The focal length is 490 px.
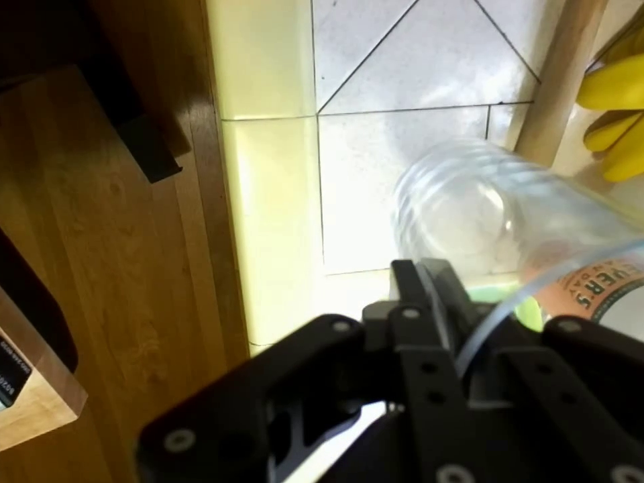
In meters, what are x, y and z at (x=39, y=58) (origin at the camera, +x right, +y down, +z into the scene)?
(-0.356, -0.230, 0.627)

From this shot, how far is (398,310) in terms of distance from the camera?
129 millimetres

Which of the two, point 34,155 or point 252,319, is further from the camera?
point 34,155

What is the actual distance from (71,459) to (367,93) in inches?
64.12

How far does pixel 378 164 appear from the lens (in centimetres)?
30.9

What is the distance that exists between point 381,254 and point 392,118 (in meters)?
0.093

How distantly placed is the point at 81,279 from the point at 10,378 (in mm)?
1009

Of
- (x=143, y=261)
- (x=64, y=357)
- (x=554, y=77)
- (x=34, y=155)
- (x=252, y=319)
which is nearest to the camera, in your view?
(x=554, y=77)

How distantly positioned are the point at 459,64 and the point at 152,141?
85.7cm

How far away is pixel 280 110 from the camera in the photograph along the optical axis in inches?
11.14

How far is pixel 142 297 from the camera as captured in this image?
4.330ft

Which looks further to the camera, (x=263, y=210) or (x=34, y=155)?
(x=34, y=155)

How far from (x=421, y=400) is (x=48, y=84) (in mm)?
1205

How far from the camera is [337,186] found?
0.312 meters

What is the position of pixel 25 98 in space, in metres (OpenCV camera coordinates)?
(-0.638, -0.307, 1.070)

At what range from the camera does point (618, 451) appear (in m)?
0.073

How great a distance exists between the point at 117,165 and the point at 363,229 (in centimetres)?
99.3

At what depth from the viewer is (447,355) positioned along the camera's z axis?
10.2 centimetres

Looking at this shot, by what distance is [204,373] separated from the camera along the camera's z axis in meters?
1.453

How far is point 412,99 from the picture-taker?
29.4 centimetres

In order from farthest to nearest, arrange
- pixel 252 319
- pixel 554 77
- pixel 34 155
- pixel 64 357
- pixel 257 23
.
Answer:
pixel 34 155 > pixel 64 357 > pixel 252 319 > pixel 554 77 > pixel 257 23

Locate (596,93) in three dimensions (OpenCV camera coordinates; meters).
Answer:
(0.162, -0.087, 0.289)

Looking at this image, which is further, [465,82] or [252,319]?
[252,319]
